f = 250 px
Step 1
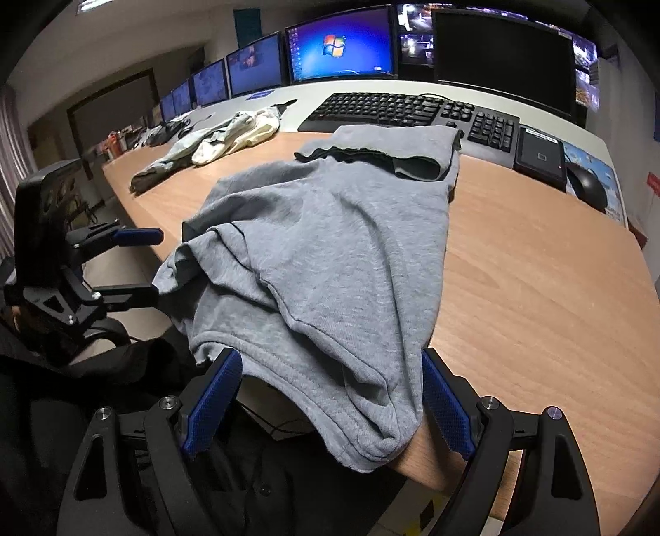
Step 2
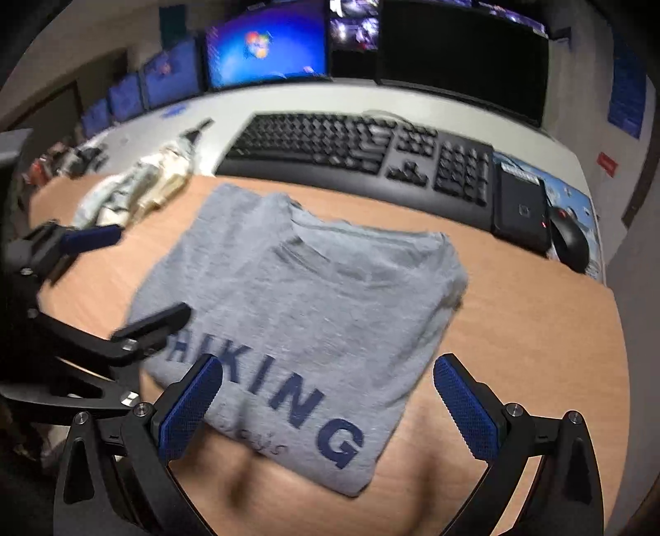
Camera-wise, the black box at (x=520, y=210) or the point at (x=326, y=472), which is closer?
The point at (x=326, y=472).
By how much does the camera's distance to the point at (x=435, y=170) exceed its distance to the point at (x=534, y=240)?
6.1 cm.
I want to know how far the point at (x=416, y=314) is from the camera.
17.1 cm.
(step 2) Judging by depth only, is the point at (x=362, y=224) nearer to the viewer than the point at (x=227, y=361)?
No.
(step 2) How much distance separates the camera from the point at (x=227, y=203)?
24.3 cm.
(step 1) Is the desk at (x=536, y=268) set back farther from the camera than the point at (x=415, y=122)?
No.
